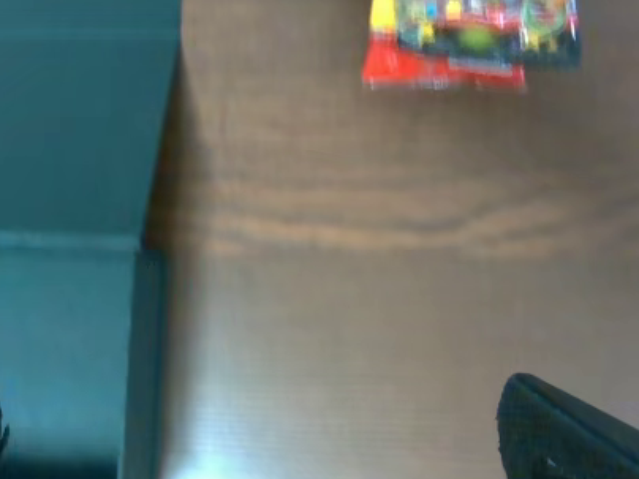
Question: Pixel (593, 215) — depth, in centimeters? Use a full sentence.
Answer: Measured from the camera, pixel (593, 215) is 38.9 centimeters away.

Question: How far away from the viewer does pixel (249, 222) sit, in centimeters? Use a full sentence.
Answer: The distance between the lens and pixel (249, 222) is 36.3 centimeters.

Question: Could you estimate how far pixel (562, 46) is from the camera, in centimeters? Use a full sentence.
Answer: The distance from the camera to pixel (562, 46) is 33.6 centimeters.

Question: Along the viewing direction, how far away is pixel (525, 116), in centimeters? Use a full sentence.
Answer: In camera coordinates, pixel (525, 116) has a depth of 39.1 centimeters.

Question: Can you tell how far pixel (359, 476) is from the camera, in centimeters? Use a full sentence.
Answer: Pixel (359, 476) sits 35.5 centimeters from the camera.

Question: how about pixel (522, 206), is it farther than 20 centimeters from the camera
Answer: yes

Question: i need the depth for pixel (29, 467)
Give it in centimeters. Use a full sentence.
Answer: The range from the camera to pixel (29, 467) is 33.1 centimeters.

